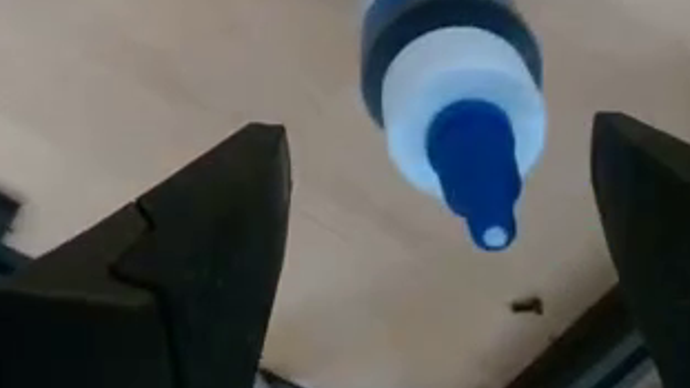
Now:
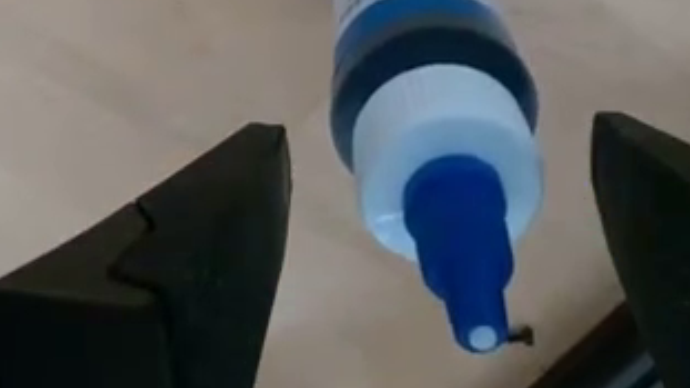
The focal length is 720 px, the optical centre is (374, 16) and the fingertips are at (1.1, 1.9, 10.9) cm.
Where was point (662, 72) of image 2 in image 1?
[661, 54]
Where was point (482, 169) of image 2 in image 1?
[494, 112]
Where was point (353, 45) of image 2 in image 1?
[379, 15]
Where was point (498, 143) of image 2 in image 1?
[507, 91]
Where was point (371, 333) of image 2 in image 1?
[392, 297]
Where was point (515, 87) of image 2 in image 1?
[522, 47]
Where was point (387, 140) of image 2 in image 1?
[411, 91]
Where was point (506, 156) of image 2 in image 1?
[515, 103]
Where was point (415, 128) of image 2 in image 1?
[435, 78]
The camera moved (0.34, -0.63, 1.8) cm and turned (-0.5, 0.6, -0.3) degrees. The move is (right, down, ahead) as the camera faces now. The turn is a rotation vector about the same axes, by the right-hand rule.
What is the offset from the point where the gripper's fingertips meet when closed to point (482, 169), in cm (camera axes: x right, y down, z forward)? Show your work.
In image 1: (494, 112)
Lens distortion: small
Without the rotation = (494, 112) rotated by (0.5, -0.6, 0.3) degrees = (486, 106)
Disparity in y = 106 - 169 = -63 px
Pixels from centre = 106 - 16 = 90 px
Depth = (focal length * move down - pixels from centre * move ahead) / disparity = (720 * (-0.63) - 90 * 1.8) / (-63) = (-453.6 - 162) / (-63) = -615.6 / (-63) = 9.8 cm
Right of the camera = (x - centre x) * depth / focal length = (482 - 374) * 9.8 / 720 = 1.5 cm
Down from the camera = (y - centre y) * depth / focal length = (169 - 16) * 9.8 / 720 = 2.1 cm
From the fingertips = (right, down, depth) - fingertips = (1.5, 2.1, 9.8) - (1.1, 1.9, 10.9) = (0.4, 0.2, -1.1) cm
Between the fingers? yes
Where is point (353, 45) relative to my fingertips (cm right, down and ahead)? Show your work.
In image 1: (379, 15)
Lens distortion: small
Without the rotation = (379, 15) rotated by (0.5, -0.6, 0.3) degrees = (371, 9)
Disparity in y = 9 - 45 = -36 px
Pixels from centre = 9 - 16 = -7 px
Depth = (focal length * move down - pixels from centre * move ahead) / disparity = (720 * (-0.63) - (-7) * 1.8) / (-36) = (-453.6 - (-12.6)) / (-36) = -441 / (-36) = 12.2 cm
Right of the camera = (x - centre x) * depth / focal length = (353 - 374) * 12.2 / 720 = -0.4 cm
Down from the camera = (y - centre y) * depth / focal length = (45 - 16) * 12.2 / 720 = 0.5 cm
From the fingertips = (right, down, depth) - fingertips = (-0.4, 0.5, 12.2) - (1.1, 1.9, 10.9) = (-1.5, -1.4, 1.3) cm
Between the fingers? no
